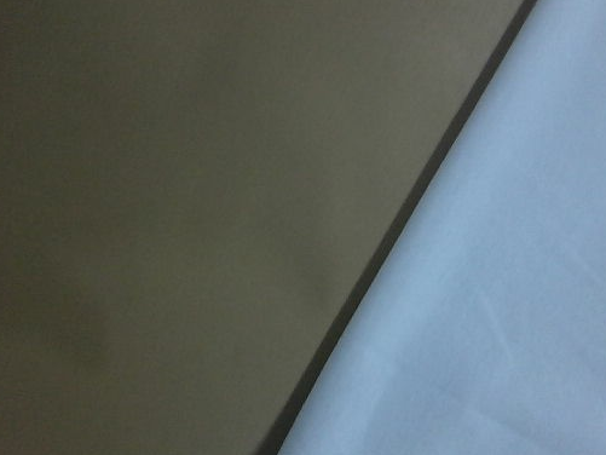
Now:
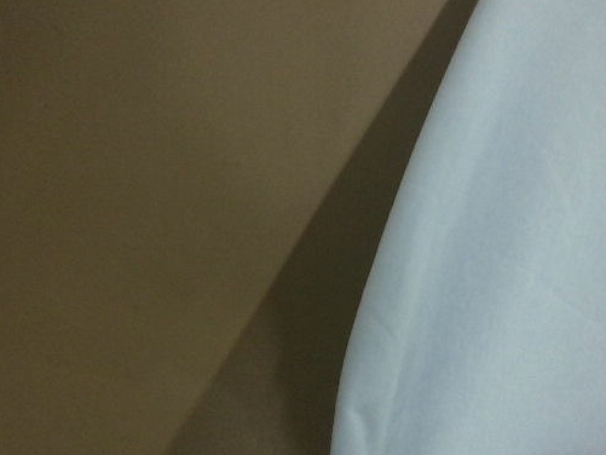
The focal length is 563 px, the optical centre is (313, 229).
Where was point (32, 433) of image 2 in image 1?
out of view
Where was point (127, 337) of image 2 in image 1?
out of view
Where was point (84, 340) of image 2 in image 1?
out of view
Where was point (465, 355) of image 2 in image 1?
out of view
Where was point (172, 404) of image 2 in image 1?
out of view
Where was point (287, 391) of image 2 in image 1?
out of view
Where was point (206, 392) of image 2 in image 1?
out of view
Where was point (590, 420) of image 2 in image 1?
out of view
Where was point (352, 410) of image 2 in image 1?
out of view
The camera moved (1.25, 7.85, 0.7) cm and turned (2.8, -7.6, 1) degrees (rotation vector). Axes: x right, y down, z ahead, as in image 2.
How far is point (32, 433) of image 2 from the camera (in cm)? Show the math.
In image 1: out of view, so can't triangulate
Depth ≈ 18.8 cm
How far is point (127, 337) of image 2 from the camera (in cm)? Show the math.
In image 1: out of view, so can't triangulate
Depth ≈ 19.3 cm
